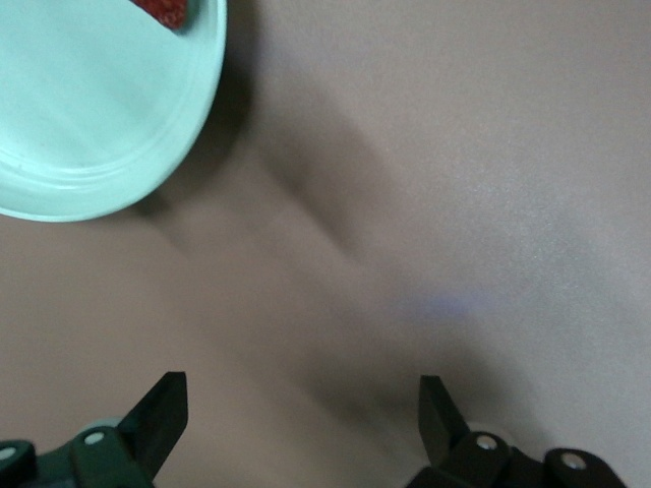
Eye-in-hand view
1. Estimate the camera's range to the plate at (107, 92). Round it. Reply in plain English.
7 inches, roughly.
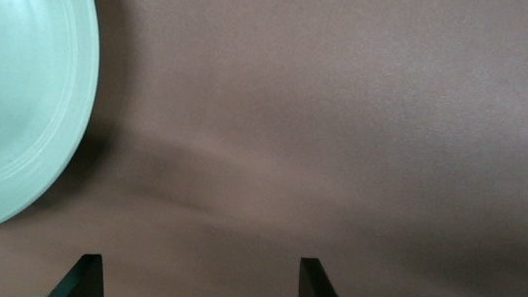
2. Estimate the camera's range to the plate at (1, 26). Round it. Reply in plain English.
7 inches, roughly.
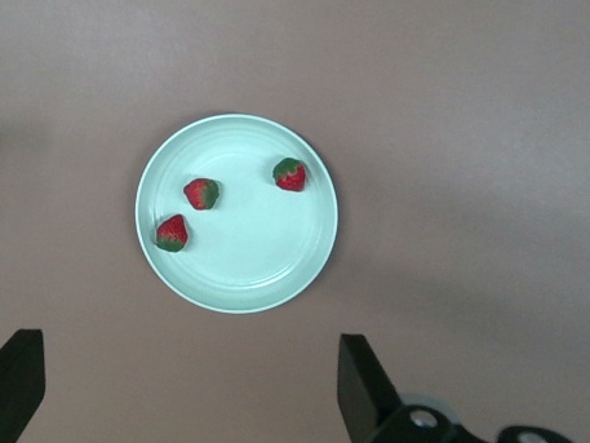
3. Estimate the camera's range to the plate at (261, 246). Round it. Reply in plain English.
20 inches, roughly.
